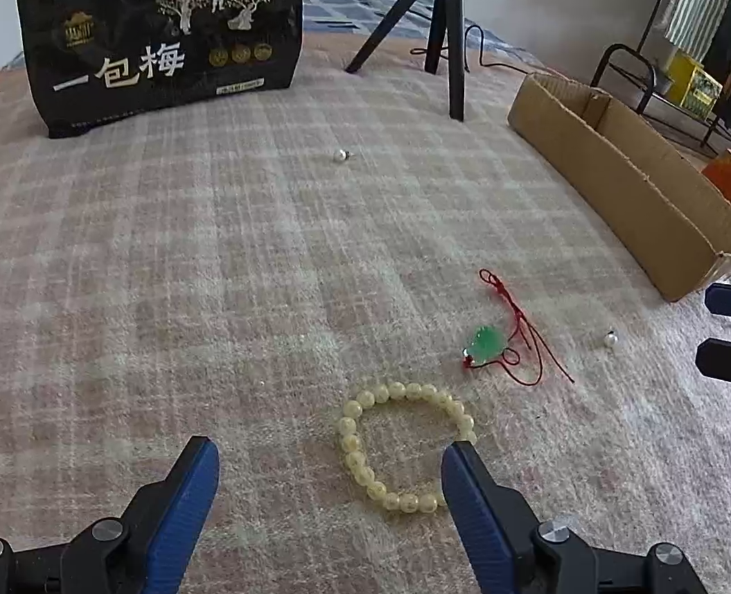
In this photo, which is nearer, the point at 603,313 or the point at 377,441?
the point at 377,441

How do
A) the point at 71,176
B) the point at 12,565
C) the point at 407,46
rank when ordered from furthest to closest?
the point at 407,46 > the point at 71,176 > the point at 12,565

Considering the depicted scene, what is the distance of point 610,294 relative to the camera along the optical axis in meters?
0.267

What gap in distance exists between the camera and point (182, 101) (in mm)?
318

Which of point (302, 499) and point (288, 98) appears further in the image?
point (288, 98)

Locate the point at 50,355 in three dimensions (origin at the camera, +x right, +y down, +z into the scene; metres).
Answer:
(-0.145, 0.024, 0.158)

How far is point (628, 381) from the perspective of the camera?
0.221 metres

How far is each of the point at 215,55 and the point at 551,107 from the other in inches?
11.72

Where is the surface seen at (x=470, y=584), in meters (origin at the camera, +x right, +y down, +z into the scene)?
(0.045, 0.112, 0.138)

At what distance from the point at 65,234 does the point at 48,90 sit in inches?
5.83

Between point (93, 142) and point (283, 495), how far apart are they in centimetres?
29.4

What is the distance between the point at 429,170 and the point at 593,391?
194mm

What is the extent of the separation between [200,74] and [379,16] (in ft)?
1.976

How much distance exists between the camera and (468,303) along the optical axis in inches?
9.04

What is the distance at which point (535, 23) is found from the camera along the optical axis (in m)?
1.638

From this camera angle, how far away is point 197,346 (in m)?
0.180

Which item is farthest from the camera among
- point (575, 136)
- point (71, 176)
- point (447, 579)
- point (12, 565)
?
point (575, 136)

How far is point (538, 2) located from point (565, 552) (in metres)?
2.220

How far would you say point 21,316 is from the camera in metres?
0.165

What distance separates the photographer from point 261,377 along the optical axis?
17.8 centimetres

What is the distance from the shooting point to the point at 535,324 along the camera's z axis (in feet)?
0.759

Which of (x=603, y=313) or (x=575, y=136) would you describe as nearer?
(x=603, y=313)

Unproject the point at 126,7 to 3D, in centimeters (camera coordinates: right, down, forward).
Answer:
(-17.4, -23.1, 23.5)
